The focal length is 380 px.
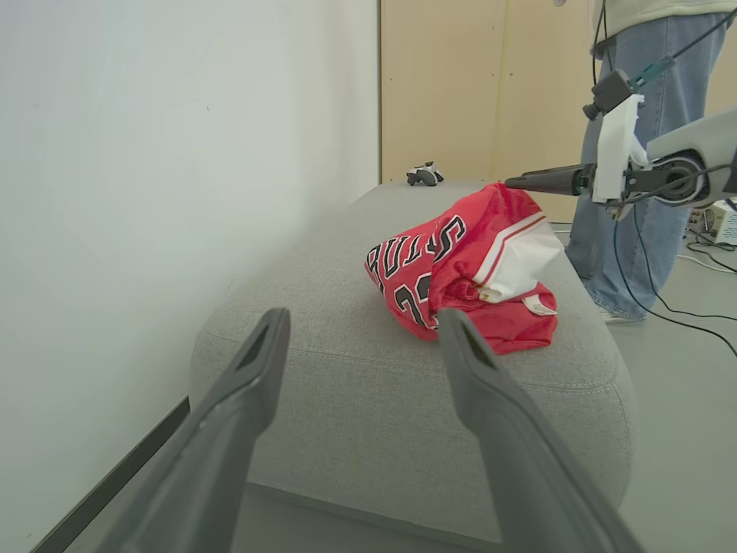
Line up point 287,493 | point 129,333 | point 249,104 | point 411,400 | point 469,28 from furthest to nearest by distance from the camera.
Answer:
point 469,28 > point 249,104 > point 129,333 > point 287,493 > point 411,400

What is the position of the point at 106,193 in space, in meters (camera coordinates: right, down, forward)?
(-0.434, -0.137, 0.615)

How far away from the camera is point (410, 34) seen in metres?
2.04

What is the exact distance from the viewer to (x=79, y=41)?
0.56m

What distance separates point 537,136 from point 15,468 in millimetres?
2400

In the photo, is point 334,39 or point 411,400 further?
point 334,39

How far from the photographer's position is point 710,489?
0.59 metres

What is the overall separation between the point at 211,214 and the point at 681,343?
4.224 ft

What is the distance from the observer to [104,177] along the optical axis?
1.997 ft

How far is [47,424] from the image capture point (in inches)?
21.23

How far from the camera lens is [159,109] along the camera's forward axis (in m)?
0.70

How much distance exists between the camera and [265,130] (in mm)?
1034

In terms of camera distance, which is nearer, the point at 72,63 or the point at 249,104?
the point at 72,63

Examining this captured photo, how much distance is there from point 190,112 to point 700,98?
3.785 feet

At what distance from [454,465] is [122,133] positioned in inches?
28.54

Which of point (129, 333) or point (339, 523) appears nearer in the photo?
point (339, 523)

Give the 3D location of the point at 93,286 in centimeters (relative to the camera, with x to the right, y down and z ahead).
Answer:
(-45.1, 1.7, 60.3)

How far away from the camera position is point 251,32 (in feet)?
3.10

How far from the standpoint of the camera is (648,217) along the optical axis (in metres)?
0.97

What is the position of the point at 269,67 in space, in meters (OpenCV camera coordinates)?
(-0.271, -0.569, 1.031)

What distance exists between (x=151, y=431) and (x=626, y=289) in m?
1.27

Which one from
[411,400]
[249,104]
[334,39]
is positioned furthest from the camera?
[334,39]

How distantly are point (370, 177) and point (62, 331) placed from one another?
1661 mm
